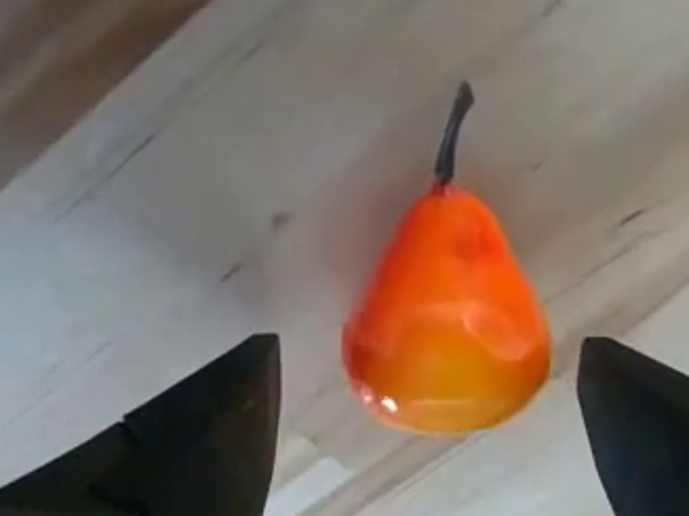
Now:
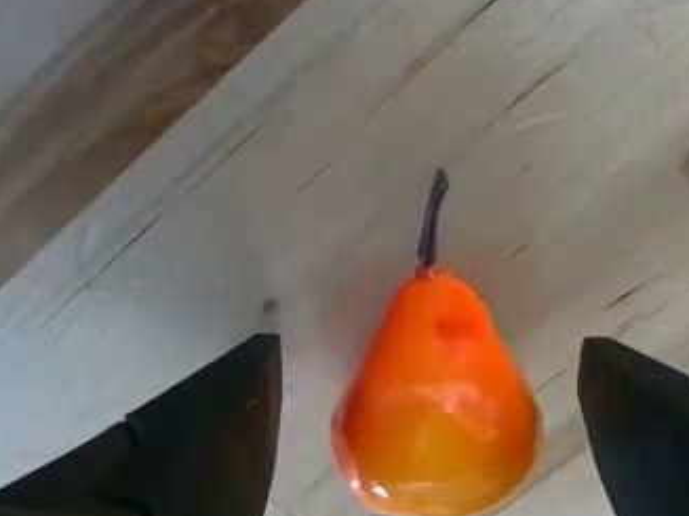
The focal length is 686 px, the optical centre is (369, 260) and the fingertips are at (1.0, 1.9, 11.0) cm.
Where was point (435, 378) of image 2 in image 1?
[448, 298]
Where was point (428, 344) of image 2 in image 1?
[443, 263]
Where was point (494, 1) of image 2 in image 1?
out of view
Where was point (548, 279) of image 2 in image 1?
[563, 197]
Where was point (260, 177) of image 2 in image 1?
[276, 84]
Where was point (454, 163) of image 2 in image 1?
[478, 76]
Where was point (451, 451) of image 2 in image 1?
[463, 370]
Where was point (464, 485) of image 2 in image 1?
[474, 403]
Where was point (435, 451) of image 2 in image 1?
[446, 369]
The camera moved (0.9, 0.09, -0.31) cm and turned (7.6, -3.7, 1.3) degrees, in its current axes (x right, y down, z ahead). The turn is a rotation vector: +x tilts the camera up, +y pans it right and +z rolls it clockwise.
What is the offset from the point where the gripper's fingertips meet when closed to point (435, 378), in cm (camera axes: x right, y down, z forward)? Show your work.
Same point in image 1: (448, 298)
Lens distortion: small
With the camera's turn undone = (448, 298) rotated by (-7.6, 3.7, -1.3) degrees = (497, 389)
Parallax in x = 497 - 435 = 62 px
Pixels from centre = 497 - 369 = 128 px
Depth = (focal length * move right - pixels from centre * move ahead) / parallax = (686 * 0.9 - 128 * (-0.31)) / 62 = (617.4 - (-39.68)) / 62 = 657.08 / 62 = 10.6 cm
Right of the camera = (x - centre x) * depth / focal length = (435 - 369) * 10.6 / 686 = 1.0 cm
Down from the camera = (y - centre y) * depth / focal length = (378 - 260) * 10.6 / 686 = 1.8 cm
Offset = (right, down, depth) - fingertips = (1.0, 1.8, 10.6) - (1.0, 1.9, 11.0) = (0.0, -0.1, -0.4) cm
Between the fingers? yes
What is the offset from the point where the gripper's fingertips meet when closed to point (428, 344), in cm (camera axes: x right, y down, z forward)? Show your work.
Same point in image 1: (443, 263)
Lens distortion: small
With the camera's turn undone = (443, 263) rotated by (-7.6, 3.7, -1.3) degrees = (490, 353)
Parallax in x = 490 - 428 = 62 px
Pixels from centre = 490 - 369 = 121 px
Depth = (focal length * move right - pixels from centre * move ahead) / parallax = (686 * 0.9 - 121 * (-0.31)) / 62 = (617.4 - (-37.51)) / 62 = 654.91 / 62 = 10.6 cm
Right of the camera = (x - centre x) * depth / focal length = (428 - 369) * 10.6 / 686 = 0.9 cm
Down from the camera = (y - centre y) * depth / focal length = (344 - 260) * 10.6 / 686 = 1.3 cm
Offset = (right, down, depth) - fingertips = (0.9, 1.3, 10.6) - (1.0, 1.9, 11.0) = (-0.1, -0.6, -0.4) cm
Between the fingers? yes
